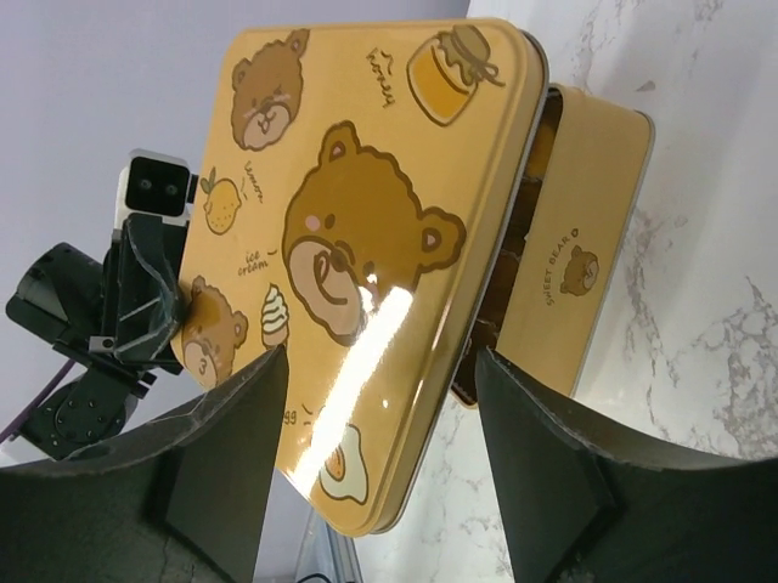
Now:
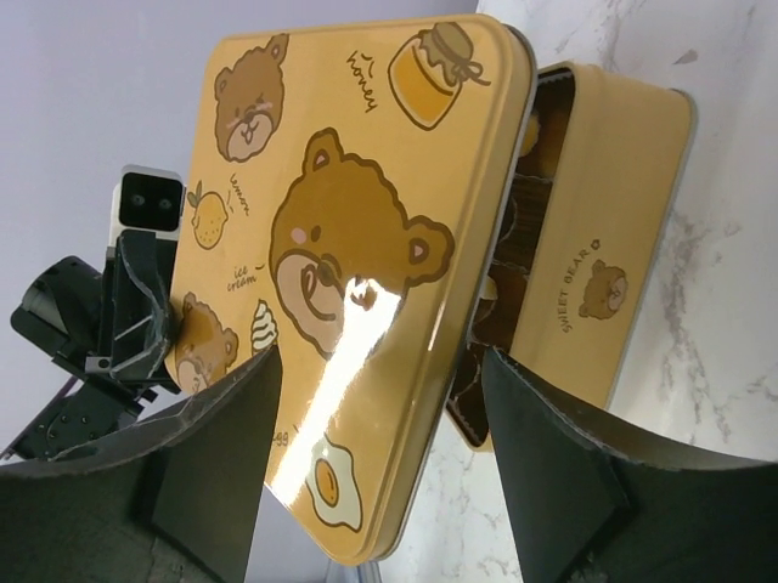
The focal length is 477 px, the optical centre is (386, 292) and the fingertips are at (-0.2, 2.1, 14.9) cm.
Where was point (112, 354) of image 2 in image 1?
[117, 334]
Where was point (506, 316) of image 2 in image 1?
[500, 291]
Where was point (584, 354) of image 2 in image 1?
[563, 324]
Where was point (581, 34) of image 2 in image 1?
[561, 61]
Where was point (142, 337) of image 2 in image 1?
[147, 319]
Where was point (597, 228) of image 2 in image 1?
[576, 220]
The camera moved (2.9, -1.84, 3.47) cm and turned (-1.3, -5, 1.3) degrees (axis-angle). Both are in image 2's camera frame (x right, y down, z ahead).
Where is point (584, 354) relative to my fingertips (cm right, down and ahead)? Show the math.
Match in image 1: (563, 324)
Lens distortion: small
With the camera's turn undone = (563, 324) rotated by (1.3, 5, -1.3) degrees = (612, 309)
Disparity in y = 309 - 354 = -45 px
Pixels from centre = 309 - 292 = 17 px
Depth = (focal length · move down - pixels from centre · move ahead) / disparity = (477 · (-1.84) - 17 · 3.47) / (-45) = (-877.68 - 58.99) / (-45) = -936.67 / (-45) = 20.8 cm
Right of the camera = (x - centre x) · depth / focal length = (584 - 386) · 20.8 / 477 = 8.6 cm
Down from the camera = (y - centre y) · depth / focal length = (354 - 292) · 20.8 / 477 = 2.7 cm
From the fingertips = (right, down, depth) - fingertips = (8.6, 2.7, 20.8) - (-0.2, 2.1, 14.9) = (8.8, 0.6, 5.9) cm
If I closed now, would that point be between the fingertips? no
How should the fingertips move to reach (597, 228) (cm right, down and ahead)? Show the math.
Match in image 1: (576, 220)
Lens distortion: small
With the camera's turn undone = (576, 220) rotated by (1.3, 5, -1.3) degrees = (625, 201)
Disparity in x = 625 - 597 = 28 px
Pixels from centre = 625 - 386 = 239 px
Depth = (focal length · move right - pixels from centre · move ahead) / disparity = (477 · 2.9 - 239 · 3.47) / 28 = (1383.3 - 829.33) / 28 = 553.97 / 28 = 19.8 cm
Right of the camera = (x - centre x) · depth / focal length = (597 - 386) · 19.8 / 477 = 8.8 cm
Down from the camera = (y - centre y) · depth / focal length = (228 - 292) · 19.8 / 477 = -2.7 cm
From the fingertips = (right, down, depth) - fingertips = (8.8, -2.7, 19.8) - (-0.2, 2.1, 14.9) = (9.0, -4.8, 4.9) cm
If I closed now, would that point be between the fingertips? no
